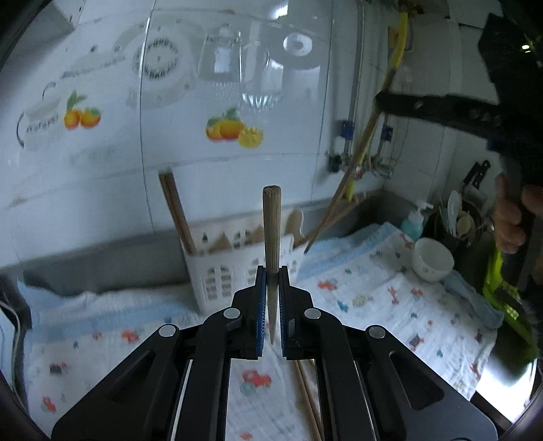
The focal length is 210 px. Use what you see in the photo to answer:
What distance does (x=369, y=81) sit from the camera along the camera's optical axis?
0.387 metres

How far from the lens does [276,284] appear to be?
0.119 m

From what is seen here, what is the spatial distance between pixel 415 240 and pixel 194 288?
1.747 feet

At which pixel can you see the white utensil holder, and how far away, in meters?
[238, 271], 0.274 meters

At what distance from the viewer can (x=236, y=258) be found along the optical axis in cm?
25.8

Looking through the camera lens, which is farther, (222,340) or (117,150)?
(117,150)

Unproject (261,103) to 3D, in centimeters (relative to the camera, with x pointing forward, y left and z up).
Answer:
(30.3, 2.0, 18.8)

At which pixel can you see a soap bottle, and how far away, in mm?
[412, 225], 478 mm

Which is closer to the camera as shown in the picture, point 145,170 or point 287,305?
point 287,305

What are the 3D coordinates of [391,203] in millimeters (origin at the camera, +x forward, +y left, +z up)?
(592, -378, 52)

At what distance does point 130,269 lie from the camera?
0.287 meters

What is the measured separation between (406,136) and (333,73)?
322 mm

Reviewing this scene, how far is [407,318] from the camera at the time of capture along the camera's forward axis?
31.3 cm

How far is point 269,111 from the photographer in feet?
1.042

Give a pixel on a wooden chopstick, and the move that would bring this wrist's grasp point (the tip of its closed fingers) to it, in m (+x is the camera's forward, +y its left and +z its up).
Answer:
(271, 230), offset (-0.029, 0.001, 0.029)

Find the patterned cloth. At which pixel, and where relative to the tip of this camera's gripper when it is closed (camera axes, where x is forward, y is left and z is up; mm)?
[373,306], offset (215, -194, -132)

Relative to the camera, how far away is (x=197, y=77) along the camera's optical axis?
0.233 metres

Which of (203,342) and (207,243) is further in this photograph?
(207,243)

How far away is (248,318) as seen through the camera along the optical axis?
0.262ft

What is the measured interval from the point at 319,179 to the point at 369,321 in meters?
0.312

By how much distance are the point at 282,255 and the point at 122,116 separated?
308 mm

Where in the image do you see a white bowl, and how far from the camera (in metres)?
(432, 259), 0.427 metres
